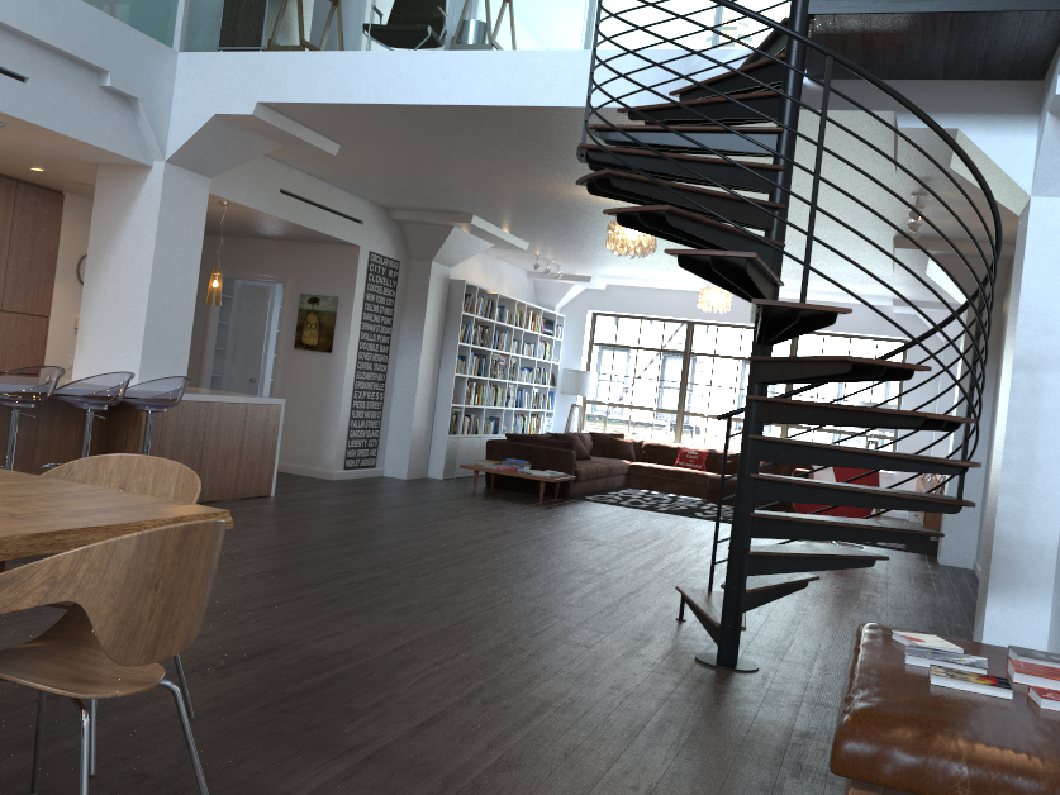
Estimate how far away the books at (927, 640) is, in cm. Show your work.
Edge pixels: (892, 636), (961, 647)
True size ~ 25.2 cm
Size in the image = sqrt((961 - 892)**2 + (647 - 636)**2) = 70 px
Focal length ~ 1120 px
Depth = focal length * true size / size in the image = 1120 * 25.2 / 70 = 403.2 cm
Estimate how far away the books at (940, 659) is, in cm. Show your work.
Edge pixels: (905, 654), (987, 665)
True size ~ 27.7 cm
Size in the image = sqrt((987 - 905)**2 + (665 - 654)**2) = 83 px
Depth = focal length * true size / size in the image = 1120 * 27.7 / 83 = 373.8 cm
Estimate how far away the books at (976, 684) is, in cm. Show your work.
Edge pixels: (929, 673), (1012, 690)
True size ~ 26.0 cm
Size in the image = sqrt((1012 - 929)**2 + (690 - 673)**2) = 85 px
Depth = focal length * true size / size in the image = 1120 * 26.0 / 85 = 342.6 cm
